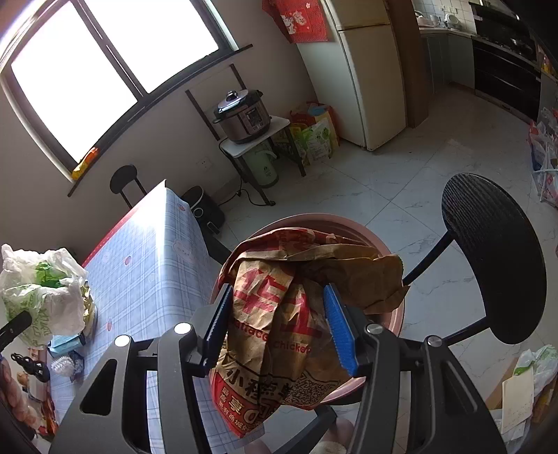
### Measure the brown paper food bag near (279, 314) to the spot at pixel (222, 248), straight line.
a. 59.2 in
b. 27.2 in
b

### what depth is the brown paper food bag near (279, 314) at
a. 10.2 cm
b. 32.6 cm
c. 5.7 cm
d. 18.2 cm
a

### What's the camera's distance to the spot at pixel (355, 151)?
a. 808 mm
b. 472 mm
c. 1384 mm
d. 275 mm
c

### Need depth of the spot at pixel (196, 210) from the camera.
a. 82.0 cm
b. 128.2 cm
b

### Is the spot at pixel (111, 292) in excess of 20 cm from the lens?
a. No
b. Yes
b

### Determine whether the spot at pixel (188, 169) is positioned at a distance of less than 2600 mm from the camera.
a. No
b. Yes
b

